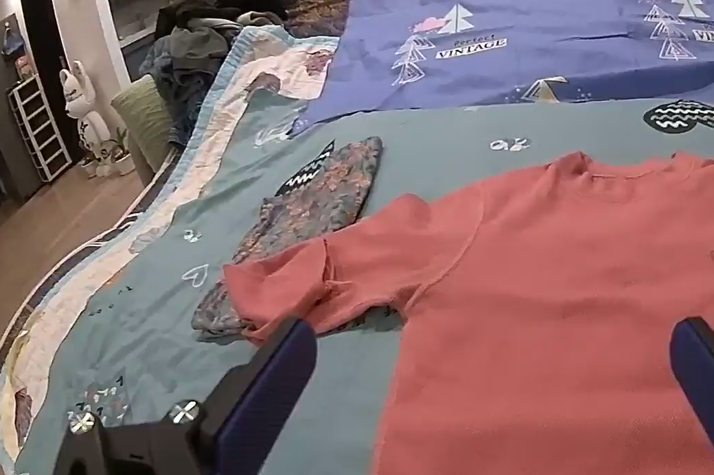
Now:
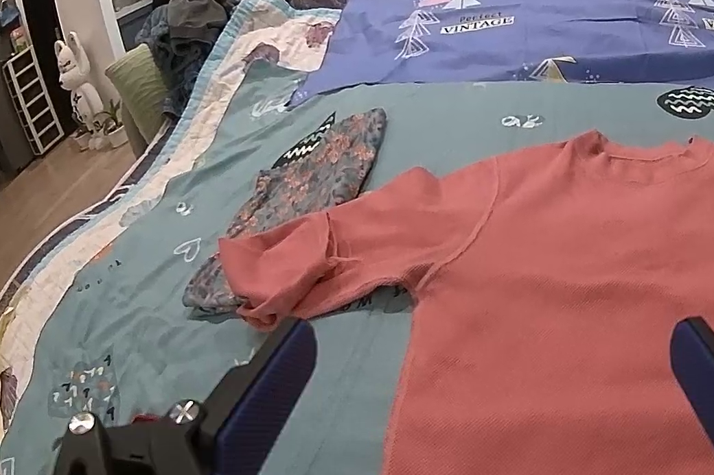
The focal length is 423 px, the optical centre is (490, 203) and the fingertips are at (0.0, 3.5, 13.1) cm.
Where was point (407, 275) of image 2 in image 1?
[396, 296]
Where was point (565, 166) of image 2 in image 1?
[549, 187]
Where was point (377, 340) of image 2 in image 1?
[368, 356]
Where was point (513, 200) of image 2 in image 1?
[497, 222]
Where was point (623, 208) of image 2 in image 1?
[604, 225]
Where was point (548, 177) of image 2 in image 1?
[532, 198]
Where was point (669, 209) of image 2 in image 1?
[649, 224]
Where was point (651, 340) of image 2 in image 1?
[626, 351]
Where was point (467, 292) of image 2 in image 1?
[452, 310]
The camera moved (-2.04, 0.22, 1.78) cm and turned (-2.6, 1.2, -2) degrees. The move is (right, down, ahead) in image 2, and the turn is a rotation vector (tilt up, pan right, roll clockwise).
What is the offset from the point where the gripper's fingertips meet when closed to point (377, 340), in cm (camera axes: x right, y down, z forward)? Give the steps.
In image 1: (368, 356)
Lens distortion: too large to triangulate
Depth by eye ≈ 26.6 cm
Right of the camera ≈ -7.6 cm
Down from the camera ≈ 9.2 cm
From the fingertips = (right, down, depth) - fingertips = (-7.6, 9.2, 26.6) - (0.0, 3.5, 13.1) = (-7.6, 5.7, 13.5) cm
If I closed now, would that point be between the fingertips? no
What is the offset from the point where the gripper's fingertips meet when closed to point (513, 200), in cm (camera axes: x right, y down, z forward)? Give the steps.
In image 1: (497, 222)
Lens distortion: small
Corrected for the turn = (497, 222) rotated by (2.6, -1.2, 2) degrees = (488, 203)
Parallax in x = 488 - 513 = -25 px
Pixels from centre = 488 - 490 = -2 px
Depth = (focal length × move right - pixels from centre × move ahead) / parallax = (423 × (-2.04) - (-2) × 1.78) / (-25) = (-862.92 - (-3.56)) / (-25) = -859.36 / (-25) = 34.4 cm
Right of the camera = (x - centre x) × depth / focal length = (513 - 490) × 34.4 / 423 = 1.9 cm
Down from the camera = (y - centre y) × depth / focal length = (200 - 203) × 34.4 / 423 = -0.2 cm
From the fingertips = (right, down, depth) - fingertips = (1.9, -0.2, 34.4) - (0.0, 3.5, 13.1) = (1.9, -3.7, 21.3) cm
If I closed now, would that point be between the fingertips? no
